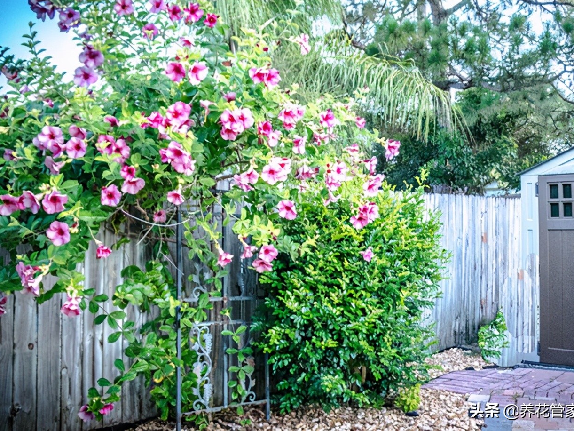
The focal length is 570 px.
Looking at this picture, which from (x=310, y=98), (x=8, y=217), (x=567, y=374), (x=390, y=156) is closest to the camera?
(x=8, y=217)

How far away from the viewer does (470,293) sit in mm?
6139

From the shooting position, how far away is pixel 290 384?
3.54 meters

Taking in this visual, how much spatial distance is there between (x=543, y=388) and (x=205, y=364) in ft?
8.78

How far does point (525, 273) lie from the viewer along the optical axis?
5.83 meters

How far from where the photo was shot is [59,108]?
116 inches

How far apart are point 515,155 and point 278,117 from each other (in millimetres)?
9554

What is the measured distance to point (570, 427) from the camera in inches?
137

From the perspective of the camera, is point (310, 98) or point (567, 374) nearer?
point (567, 374)

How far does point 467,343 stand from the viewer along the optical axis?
20.1ft

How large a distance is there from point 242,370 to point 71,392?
0.97 m

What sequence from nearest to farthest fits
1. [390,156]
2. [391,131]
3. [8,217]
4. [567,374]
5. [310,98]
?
[8,217]
[390,156]
[567,374]
[310,98]
[391,131]

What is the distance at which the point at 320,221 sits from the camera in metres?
3.50

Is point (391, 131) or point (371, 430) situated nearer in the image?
point (371, 430)

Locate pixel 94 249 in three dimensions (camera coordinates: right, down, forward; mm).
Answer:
(-1132, 198, 3367)

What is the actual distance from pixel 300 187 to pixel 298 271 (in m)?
0.52

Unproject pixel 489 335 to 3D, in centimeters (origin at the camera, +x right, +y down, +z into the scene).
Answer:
(205, 121, 576)

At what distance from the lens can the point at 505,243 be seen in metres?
6.57

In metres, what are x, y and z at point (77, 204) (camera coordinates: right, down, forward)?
(-0.87, -0.05, 2.38)

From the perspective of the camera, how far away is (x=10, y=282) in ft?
8.75

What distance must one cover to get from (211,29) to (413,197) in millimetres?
1740

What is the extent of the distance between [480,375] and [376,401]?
1.59 metres
